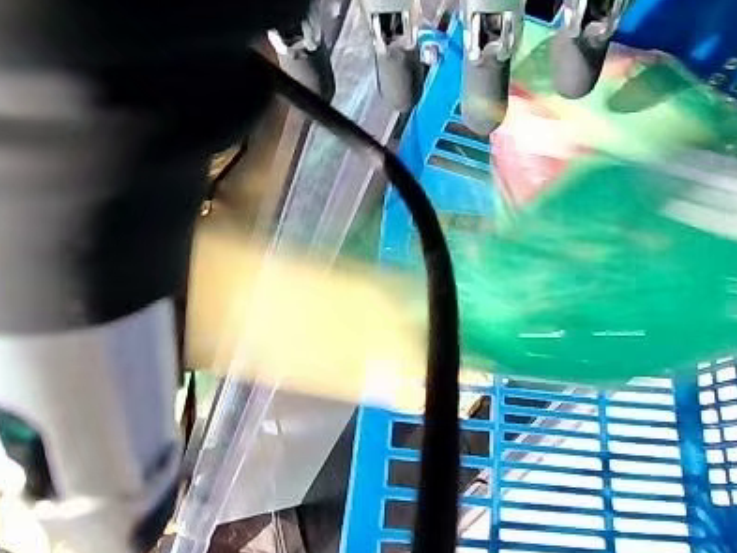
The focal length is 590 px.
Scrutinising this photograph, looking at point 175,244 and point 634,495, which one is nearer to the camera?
point 175,244

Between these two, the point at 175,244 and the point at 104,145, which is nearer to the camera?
the point at 104,145

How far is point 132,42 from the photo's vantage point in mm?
64

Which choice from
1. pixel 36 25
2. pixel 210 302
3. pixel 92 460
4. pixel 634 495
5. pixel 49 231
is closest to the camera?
pixel 36 25

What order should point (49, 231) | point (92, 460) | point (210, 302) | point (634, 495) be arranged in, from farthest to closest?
point (634, 495) > point (210, 302) > point (92, 460) > point (49, 231)

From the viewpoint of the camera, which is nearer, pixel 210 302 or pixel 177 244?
pixel 177 244

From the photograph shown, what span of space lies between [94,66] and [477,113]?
0.410 ft

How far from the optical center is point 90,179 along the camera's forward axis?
76mm

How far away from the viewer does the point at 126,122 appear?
7.1cm

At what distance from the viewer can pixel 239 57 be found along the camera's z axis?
7.5cm

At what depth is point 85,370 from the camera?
0.106 m

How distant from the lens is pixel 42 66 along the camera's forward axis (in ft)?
0.207

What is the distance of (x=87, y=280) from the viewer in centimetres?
9.2

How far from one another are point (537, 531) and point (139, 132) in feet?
1.116

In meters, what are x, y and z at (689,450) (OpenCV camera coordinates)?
(0.199, 0.108, 0.366)

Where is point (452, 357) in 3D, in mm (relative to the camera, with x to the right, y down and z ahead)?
(13, 12, 89)

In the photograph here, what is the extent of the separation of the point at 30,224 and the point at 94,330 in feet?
0.085

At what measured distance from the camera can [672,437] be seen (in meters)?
0.369

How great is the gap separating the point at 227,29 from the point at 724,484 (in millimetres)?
397

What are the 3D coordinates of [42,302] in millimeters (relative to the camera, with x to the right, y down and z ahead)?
(-50, 4, 94)

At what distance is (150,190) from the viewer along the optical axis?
0.272 feet

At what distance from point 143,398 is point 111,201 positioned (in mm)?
52

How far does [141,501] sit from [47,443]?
0.096 feet
